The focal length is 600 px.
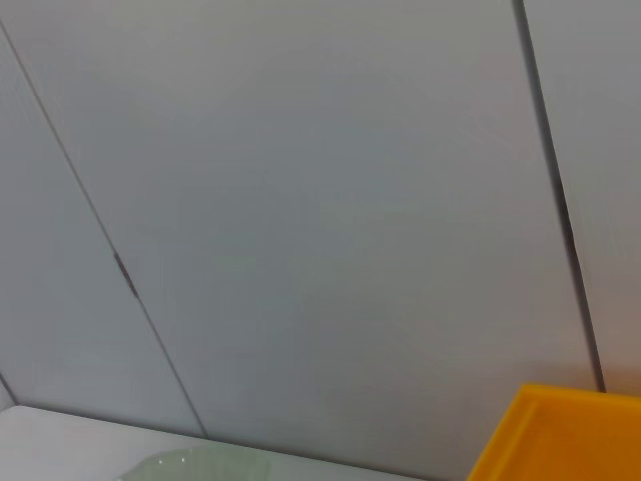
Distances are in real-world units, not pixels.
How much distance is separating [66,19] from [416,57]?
274 millimetres

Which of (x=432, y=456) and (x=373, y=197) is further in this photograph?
(x=432, y=456)

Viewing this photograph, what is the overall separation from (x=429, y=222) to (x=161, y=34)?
0.720 ft

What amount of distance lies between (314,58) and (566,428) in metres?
0.268

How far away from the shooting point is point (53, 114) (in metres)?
0.507

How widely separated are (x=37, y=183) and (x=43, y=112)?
0.278ft

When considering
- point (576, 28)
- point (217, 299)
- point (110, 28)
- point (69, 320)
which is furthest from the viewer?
point (69, 320)

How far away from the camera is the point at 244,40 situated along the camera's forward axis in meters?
0.381

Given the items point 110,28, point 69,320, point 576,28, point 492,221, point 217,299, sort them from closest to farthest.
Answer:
point 576,28
point 492,221
point 110,28
point 217,299
point 69,320

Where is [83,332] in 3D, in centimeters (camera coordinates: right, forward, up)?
(-26.2, 65.8, -9.7)

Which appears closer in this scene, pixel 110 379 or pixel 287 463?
pixel 287 463

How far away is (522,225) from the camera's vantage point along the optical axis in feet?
1.146

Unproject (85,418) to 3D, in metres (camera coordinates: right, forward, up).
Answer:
(-0.295, 0.746, -0.215)

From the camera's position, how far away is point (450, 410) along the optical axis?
0.442 meters

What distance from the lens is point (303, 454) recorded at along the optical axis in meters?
0.553

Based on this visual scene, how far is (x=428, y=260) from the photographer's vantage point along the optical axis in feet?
1.281

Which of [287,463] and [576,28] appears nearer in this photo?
[576,28]

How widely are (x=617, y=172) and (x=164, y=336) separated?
1.383 feet

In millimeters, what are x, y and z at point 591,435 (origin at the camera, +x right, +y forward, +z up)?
(156, 362, -114)

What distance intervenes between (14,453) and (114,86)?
1.651ft

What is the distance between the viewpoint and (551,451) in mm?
370

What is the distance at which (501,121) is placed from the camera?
32.8cm

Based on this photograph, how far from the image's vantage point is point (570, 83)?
0.308m
